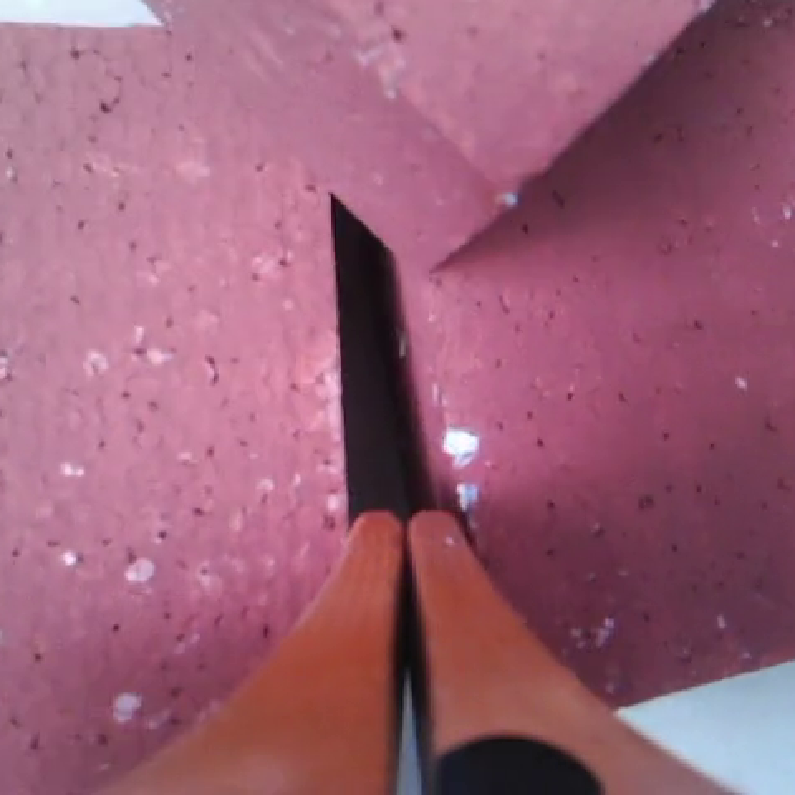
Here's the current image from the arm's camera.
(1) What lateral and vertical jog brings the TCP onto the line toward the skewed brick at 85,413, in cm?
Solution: left 4.5 cm; up 2.5 cm
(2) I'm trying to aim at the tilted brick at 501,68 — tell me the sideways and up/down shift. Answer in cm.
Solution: right 0.9 cm; up 7.0 cm
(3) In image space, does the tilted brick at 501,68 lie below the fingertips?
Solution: no
